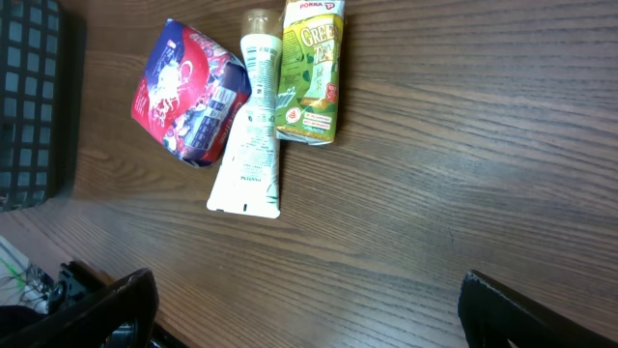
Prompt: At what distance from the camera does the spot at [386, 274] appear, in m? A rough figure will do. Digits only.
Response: 0.29

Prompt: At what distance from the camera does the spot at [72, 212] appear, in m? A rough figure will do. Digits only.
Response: 0.55

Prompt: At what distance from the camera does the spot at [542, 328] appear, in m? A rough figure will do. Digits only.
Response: 0.06

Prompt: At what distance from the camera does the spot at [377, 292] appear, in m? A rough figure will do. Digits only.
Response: 0.29

